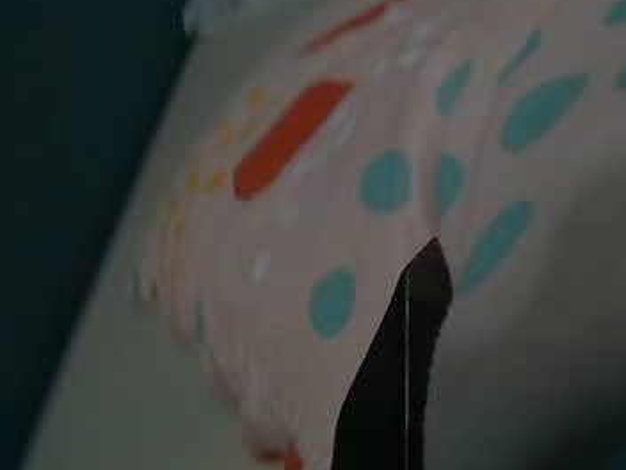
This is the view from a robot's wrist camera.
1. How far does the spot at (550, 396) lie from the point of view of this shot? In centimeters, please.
6.8 cm, roughly.
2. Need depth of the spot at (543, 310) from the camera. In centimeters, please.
7.7 cm.
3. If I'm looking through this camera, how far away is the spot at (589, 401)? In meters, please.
Around 0.068 m.
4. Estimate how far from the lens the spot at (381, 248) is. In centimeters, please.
I'd say 11.8 cm.
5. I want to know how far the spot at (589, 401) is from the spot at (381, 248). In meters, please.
Roughly 0.054 m.
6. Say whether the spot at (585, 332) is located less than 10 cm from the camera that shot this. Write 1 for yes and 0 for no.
1
